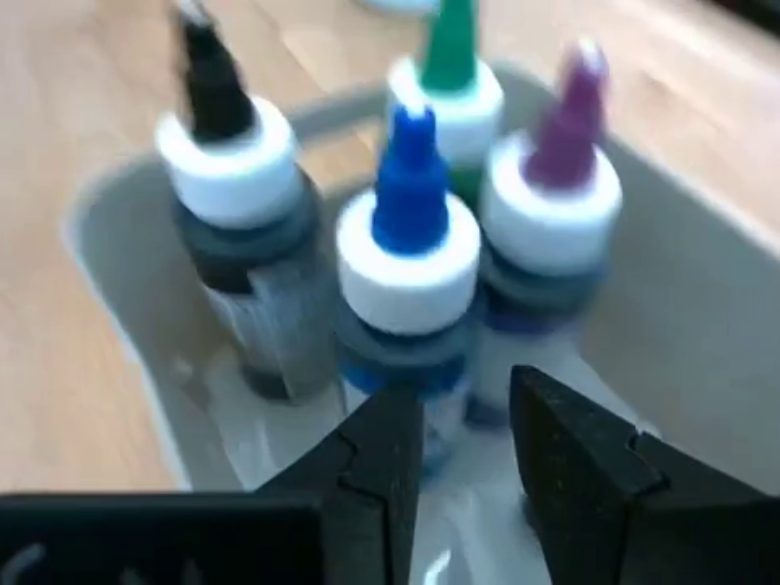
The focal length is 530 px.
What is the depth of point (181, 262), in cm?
15.0
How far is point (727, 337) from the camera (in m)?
0.136
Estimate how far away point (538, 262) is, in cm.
11.0
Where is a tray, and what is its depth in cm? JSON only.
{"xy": [733, 356], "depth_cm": 13.7}
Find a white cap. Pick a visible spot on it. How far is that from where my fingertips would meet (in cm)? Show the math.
Where the fingertips would meet: at (467, 386), depth ≈ 10.9 cm
White cap: at (408, 293), depth ≈ 9.6 cm
Forward = object depth - fingertip depth = 9.6 - 10.9 = -1.3 cm
Right of the fingertips ≈ -1.2 cm
Down from the fingertips ≈ -1.9 cm
Straight-line distance = √(forward² + right² + down²) = √((-1.3)² + (-1.2)² + (-1.9)²) = 2.6 cm
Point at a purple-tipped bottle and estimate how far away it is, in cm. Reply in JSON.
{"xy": [550, 208], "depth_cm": 10.3}
